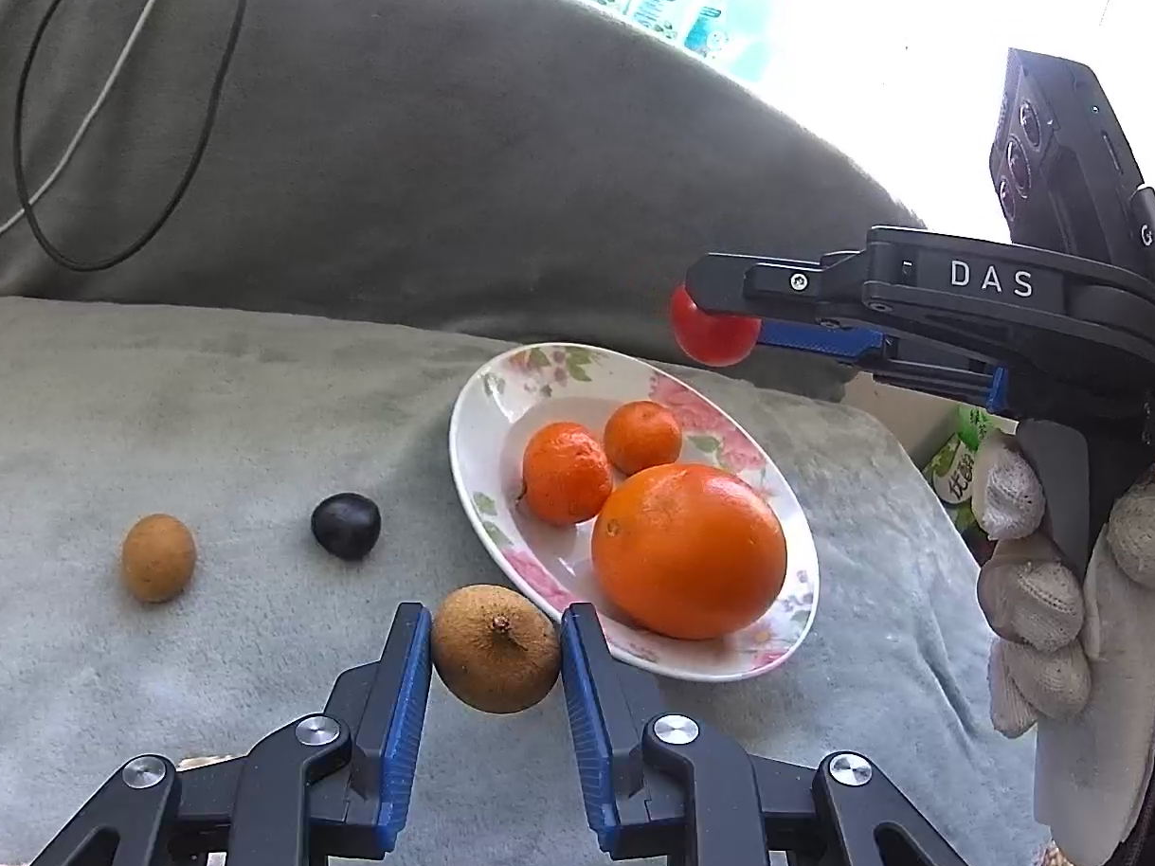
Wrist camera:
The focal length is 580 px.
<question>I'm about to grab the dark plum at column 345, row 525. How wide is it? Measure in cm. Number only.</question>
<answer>2.4</answer>
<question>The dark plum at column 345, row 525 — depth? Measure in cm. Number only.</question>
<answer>19.1</answer>
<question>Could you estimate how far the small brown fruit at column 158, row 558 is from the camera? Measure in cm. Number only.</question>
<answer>15.4</answer>
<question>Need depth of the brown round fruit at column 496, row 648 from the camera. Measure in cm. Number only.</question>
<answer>10.9</answer>
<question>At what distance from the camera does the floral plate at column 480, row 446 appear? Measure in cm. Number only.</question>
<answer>22.6</answer>
